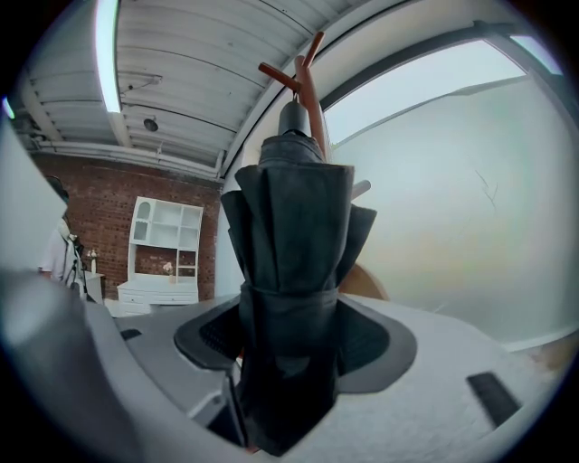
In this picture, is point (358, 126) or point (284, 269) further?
point (358, 126)

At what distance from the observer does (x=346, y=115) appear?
84.3 centimetres

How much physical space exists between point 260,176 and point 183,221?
2.220 metres

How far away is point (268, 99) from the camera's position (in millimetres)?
1035

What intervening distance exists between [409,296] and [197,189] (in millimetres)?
2826

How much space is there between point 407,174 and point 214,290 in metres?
2.655

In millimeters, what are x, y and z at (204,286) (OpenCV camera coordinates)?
(-1388, 972, 1917)

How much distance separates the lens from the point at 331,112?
955mm

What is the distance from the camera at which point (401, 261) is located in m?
0.528

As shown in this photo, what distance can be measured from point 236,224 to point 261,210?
0.015 metres

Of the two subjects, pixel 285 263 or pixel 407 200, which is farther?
pixel 407 200

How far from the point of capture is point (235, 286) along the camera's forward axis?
1.248 metres

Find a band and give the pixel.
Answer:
(289, 303)

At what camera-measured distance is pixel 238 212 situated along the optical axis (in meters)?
0.069

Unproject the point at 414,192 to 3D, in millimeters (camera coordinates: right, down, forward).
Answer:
(583, -161, 498)

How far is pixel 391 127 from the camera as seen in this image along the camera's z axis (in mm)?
565

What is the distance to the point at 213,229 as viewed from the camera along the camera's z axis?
216.4 centimetres

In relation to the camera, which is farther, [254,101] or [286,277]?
[254,101]
